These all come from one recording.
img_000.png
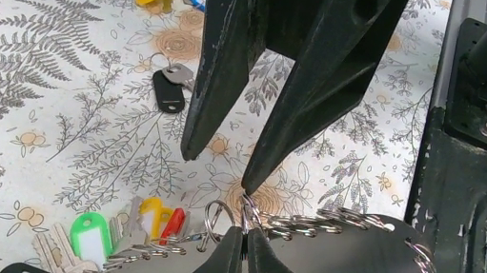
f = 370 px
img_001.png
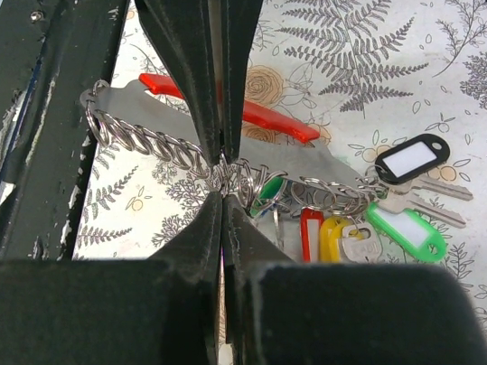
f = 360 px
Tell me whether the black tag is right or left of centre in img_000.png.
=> left
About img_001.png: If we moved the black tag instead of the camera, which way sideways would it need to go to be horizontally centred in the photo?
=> left
